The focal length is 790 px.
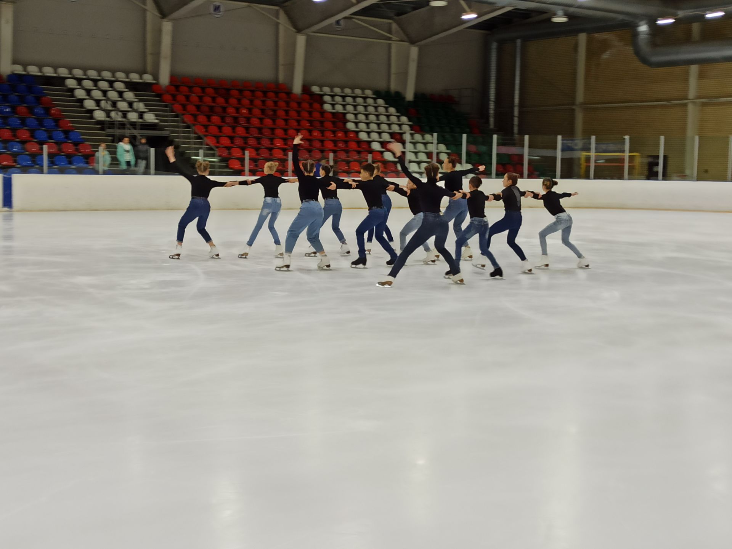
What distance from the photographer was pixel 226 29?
2711cm

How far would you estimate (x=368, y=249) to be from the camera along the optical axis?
40.0 ft

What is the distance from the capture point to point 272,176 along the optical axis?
10727mm

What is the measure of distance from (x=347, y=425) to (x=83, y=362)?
216 cm

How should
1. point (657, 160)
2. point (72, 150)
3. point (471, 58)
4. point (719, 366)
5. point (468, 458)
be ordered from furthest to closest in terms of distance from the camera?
1. point (471, 58)
2. point (657, 160)
3. point (72, 150)
4. point (719, 366)
5. point (468, 458)

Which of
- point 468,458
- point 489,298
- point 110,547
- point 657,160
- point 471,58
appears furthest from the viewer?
point 471,58

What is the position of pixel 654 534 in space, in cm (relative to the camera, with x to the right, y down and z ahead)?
(101, 92, 277)

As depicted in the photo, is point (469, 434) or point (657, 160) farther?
point (657, 160)

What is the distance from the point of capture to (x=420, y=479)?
10.7 feet

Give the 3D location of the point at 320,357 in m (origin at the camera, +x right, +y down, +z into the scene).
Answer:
(-0.31, 0.57, 5.37)

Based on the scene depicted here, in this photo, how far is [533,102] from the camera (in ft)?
103

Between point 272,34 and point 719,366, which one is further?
point 272,34

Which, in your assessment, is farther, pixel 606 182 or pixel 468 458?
pixel 606 182

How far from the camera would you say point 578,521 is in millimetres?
2877

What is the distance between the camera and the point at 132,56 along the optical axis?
83.6 feet

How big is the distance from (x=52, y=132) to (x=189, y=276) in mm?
14177

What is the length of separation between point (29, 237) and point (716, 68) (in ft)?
74.3

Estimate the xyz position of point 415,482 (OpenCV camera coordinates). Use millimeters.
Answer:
(204, 855, 3225)

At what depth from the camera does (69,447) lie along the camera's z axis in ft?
11.7

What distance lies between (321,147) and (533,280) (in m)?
17.4

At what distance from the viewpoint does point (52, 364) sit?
5117 millimetres

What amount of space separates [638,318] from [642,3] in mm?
20013

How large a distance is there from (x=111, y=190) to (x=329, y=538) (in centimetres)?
1840
